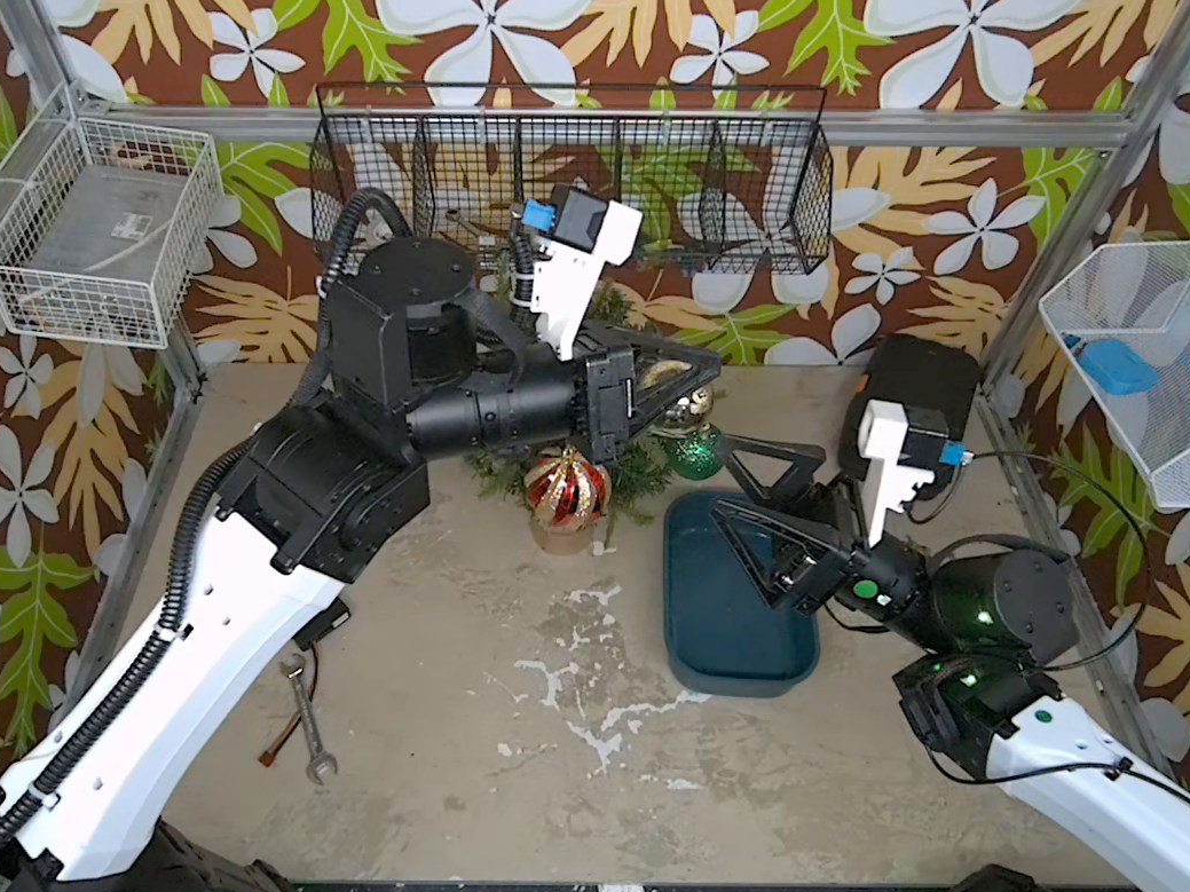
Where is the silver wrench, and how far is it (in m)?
(292, 665), 0.936 m
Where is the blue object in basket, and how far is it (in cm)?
(1116, 363), 88.0 cm
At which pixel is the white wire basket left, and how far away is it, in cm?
(100, 230), 87.4 cm
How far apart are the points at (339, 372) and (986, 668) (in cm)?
44.2
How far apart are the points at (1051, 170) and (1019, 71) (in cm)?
15.1
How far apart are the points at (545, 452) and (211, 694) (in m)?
0.39
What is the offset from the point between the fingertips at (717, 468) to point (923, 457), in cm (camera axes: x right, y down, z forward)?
11.8, -0.8, -5.3
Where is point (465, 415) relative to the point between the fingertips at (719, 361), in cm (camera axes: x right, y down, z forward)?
-15.0, 3.6, -5.5
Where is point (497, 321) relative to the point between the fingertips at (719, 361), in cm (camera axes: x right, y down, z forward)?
-12.9, -0.6, -11.2
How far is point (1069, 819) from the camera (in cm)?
51.9
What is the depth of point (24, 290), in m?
0.77
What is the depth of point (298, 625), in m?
0.43
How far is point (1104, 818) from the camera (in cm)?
49.3
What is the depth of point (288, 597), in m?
0.41
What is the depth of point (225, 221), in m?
1.08
